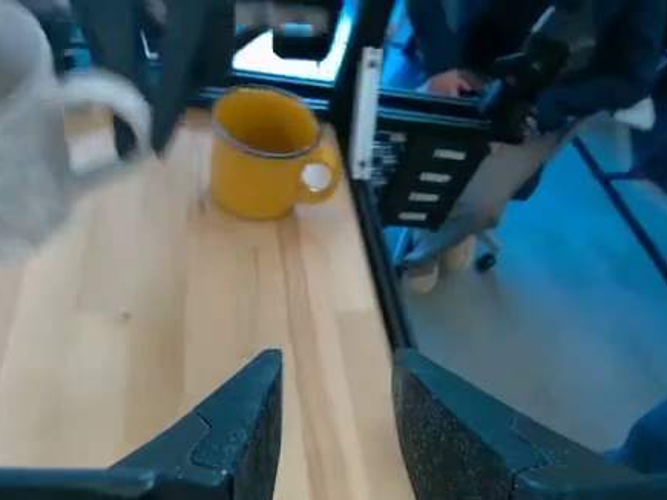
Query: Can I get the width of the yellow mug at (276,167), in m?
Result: Just about 0.126 m.
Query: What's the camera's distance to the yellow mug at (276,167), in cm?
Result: Depth: 48.3 cm.
